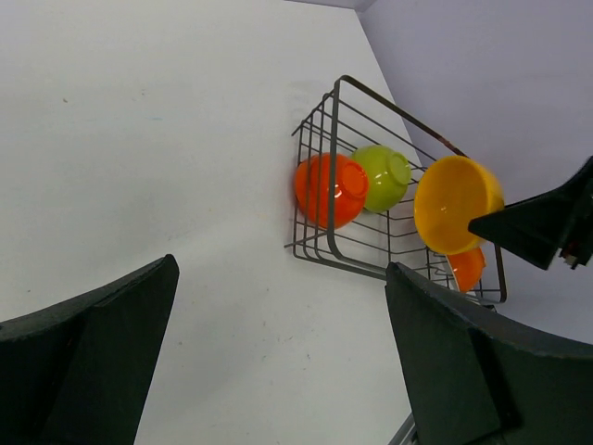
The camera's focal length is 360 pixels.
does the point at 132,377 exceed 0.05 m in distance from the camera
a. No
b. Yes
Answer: b. Yes
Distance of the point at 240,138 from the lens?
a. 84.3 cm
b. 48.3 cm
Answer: b. 48.3 cm
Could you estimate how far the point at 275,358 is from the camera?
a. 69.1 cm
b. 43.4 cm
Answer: b. 43.4 cm
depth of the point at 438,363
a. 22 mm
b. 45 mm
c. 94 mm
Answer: c. 94 mm
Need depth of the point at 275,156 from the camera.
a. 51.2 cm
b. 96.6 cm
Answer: a. 51.2 cm
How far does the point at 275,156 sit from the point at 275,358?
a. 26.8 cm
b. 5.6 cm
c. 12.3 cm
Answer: a. 26.8 cm
